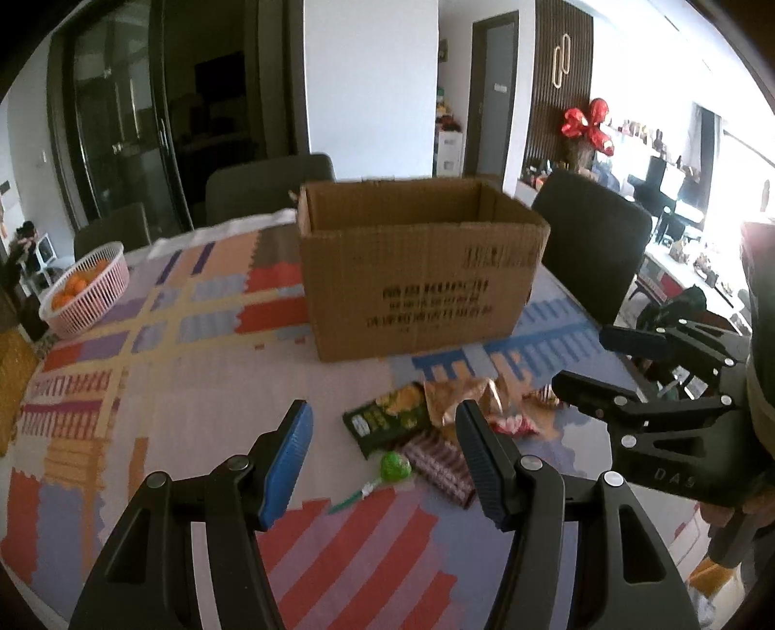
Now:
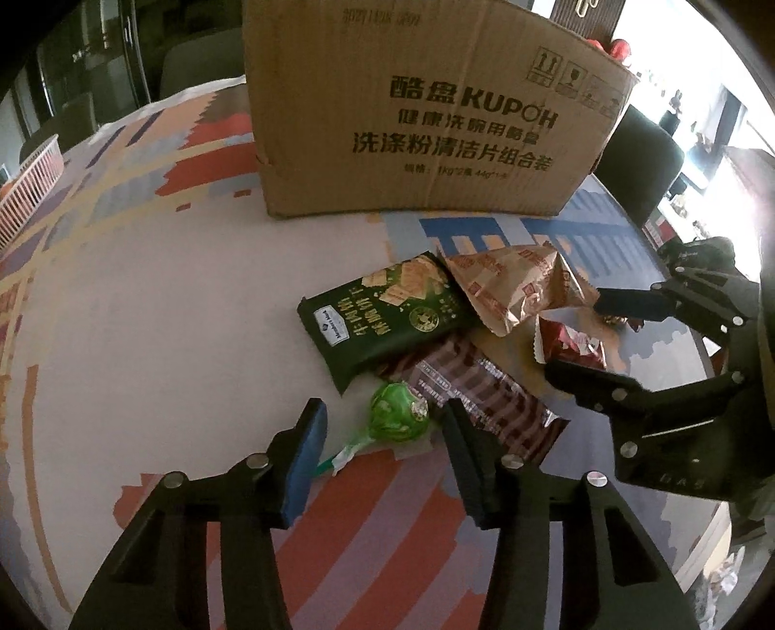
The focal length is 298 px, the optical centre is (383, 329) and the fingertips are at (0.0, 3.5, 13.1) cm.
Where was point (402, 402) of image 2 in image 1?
[395, 460]
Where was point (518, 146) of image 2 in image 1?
[466, 305]
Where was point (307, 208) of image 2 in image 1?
[344, 356]
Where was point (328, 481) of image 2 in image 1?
[359, 503]
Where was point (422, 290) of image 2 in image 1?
[408, 405]
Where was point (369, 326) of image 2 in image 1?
[380, 426]
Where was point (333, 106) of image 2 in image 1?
[353, 306]
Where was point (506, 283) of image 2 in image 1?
[451, 400]
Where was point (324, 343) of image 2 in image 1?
[357, 435]
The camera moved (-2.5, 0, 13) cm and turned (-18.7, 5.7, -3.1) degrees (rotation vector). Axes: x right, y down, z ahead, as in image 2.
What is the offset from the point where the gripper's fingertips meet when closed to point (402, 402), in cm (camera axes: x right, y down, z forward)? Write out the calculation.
In image 1: (395, 460)
Lens distortion: too large to triangulate
Depth by eye ≈ 11.2 cm
Right of the camera = (x − centre x) × depth / focal length = (402 − 383) × 11.2 / 298 = 0.7 cm
Down from the camera = (y − centre y) × depth / focal length = (402 − 329) × 11.2 / 298 = 2.7 cm
From the fingertips = (right, down, depth) − fingertips = (0.7, 2.7, 11.2) − (0.0, 3.5, 13.1) = (0.7, -0.8, -1.9) cm
Between the fingers? maybe
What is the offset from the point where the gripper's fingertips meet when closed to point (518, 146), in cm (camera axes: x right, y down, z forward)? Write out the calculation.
In image 1: (466, 305)
Lens distortion: too large to triangulate
Depth by eye ≈ 14.6 cm
Right of the camera ≈ 8.3 cm
Down from the camera ≈ -11.4 cm
From the fingertips = (right, down, depth) − fingertips = (8.3, -11.4, 14.6) − (0.0, 3.5, 13.1) = (8.3, -14.9, 1.5) cm
Between the fingers? no
